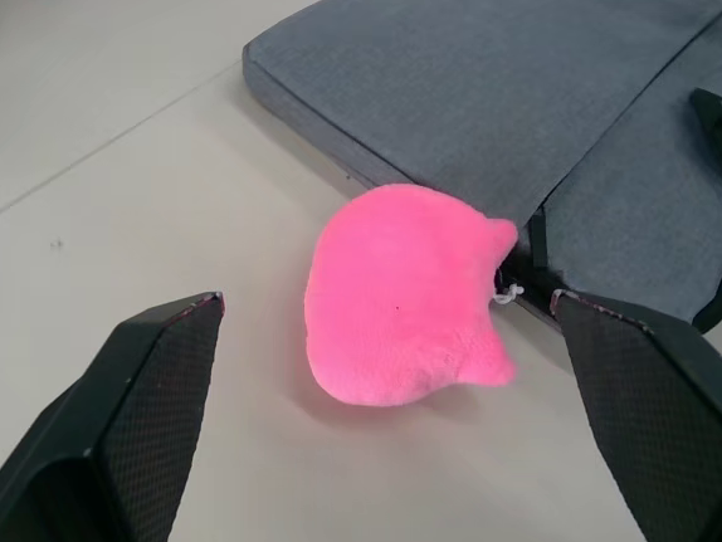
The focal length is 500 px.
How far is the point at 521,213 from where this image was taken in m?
0.24

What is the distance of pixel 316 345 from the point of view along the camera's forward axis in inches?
7.48

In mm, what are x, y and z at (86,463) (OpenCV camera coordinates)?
(-31, 22, 55)

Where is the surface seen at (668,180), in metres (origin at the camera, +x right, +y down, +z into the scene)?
(0.157, -0.046, 0.252)

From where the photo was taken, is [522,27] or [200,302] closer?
[200,302]

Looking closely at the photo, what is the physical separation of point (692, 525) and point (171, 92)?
0.34m

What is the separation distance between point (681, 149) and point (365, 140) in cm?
16.9

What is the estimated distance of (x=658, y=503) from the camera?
0.231 ft

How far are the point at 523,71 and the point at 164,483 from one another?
0.976 feet

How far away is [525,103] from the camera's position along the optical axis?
279 mm

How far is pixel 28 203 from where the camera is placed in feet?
0.86

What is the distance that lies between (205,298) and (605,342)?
0.07m

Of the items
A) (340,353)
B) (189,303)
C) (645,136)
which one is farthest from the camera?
(645,136)

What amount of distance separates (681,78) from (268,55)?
0.820ft

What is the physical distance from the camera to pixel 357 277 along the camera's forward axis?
203mm

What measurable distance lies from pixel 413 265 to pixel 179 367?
139mm

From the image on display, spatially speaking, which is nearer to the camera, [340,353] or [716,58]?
[340,353]

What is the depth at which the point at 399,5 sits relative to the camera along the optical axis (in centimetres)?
32.9

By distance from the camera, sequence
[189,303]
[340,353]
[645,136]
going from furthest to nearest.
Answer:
[645,136], [340,353], [189,303]

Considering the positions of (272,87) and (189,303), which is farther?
(272,87)

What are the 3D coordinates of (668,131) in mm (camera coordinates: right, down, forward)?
(169, -77, 271)

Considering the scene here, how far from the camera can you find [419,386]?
181 millimetres

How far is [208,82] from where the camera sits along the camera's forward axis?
1.067 ft
